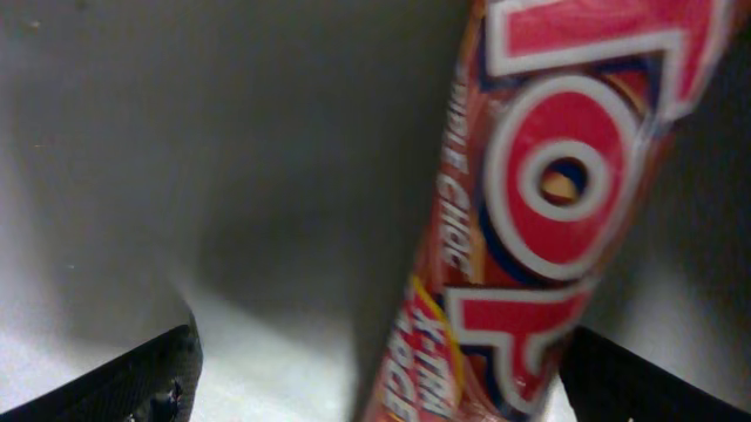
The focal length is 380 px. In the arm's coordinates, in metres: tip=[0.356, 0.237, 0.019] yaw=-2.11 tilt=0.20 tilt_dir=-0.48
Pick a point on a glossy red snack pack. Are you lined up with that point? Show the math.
Glossy red snack pack: pixel (582, 70)
Spot straight below the gripper: (374, 343)
Offset right in the picture ~ 0.033 m
Offset up in the picture ~ 0.063 m
Picture right, in the arm's axes = (cos(yaw), sin(yaw)) = (cos(-2.11), sin(-2.11)) = (-0.513, -0.858)
Picture up, in the arm's axes = (-sin(yaw), cos(yaw)) = (0.858, -0.513)
Move = offset right * picture right + offset up * picture up = 0.033 * (-0.513, -0.858) + 0.063 * (0.858, -0.513) = (0.037, -0.061) m
Goal = tip + move = (0.356, 0.237) + (0.037, -0.061) = (0.393, 0.176) m
Distance to move = sqrt(0.037**2 + (-0.061)**2) = 0.071 m
Lined up (within 0.02 m)? 0.071 >= 0.02, so no
